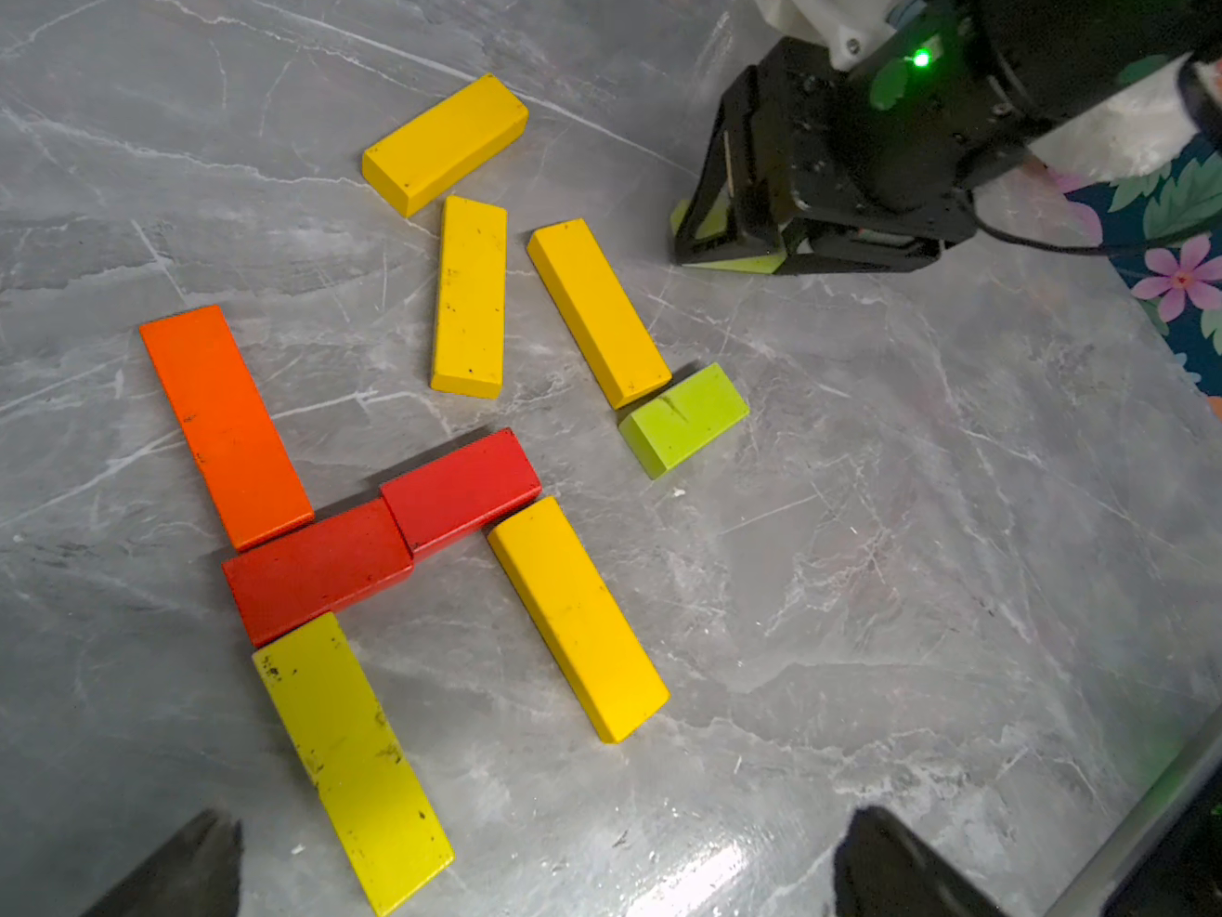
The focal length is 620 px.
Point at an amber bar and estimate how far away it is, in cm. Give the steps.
Position in the image: (577, 615)
Edges: (517, 513), (640, 724)
Size in pixels = sqrt((640 - 517)^2 + (724 - 513)^2) = 244 px
True size: about 9.1 cm
Depth = focal length * true size / size in pixels = 620 * 9.1 / 244 = 23.1 cm
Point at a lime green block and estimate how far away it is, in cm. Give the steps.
Position in the image: (683, 418)
Edges: (663, 389), (702, 447)
Size in pixels = sqrt((702 - 663)^2 + (447 - 389)^2) = 70 px
True size: about 3.1 cm
Depth = focal length * true size / size in pixels = 620 * 3.1 / 70 = 27.5 cm
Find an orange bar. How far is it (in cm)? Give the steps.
Position in the image: (224, 427)
Edges: (179, 315), (276, 536)
Size in pixels = sqrt((276 - 179)^2 + (536 - 315)^2) = 241 px
True size: about 9.0 cm
Depth = focal length * true size / size in pixels = 620 * 9.0 / 241 = 23.2 cm
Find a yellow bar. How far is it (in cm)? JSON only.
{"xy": [354, 764], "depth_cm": 20.7}
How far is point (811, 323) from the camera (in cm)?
36.3
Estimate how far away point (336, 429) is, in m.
0.26
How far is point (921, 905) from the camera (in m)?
0.08
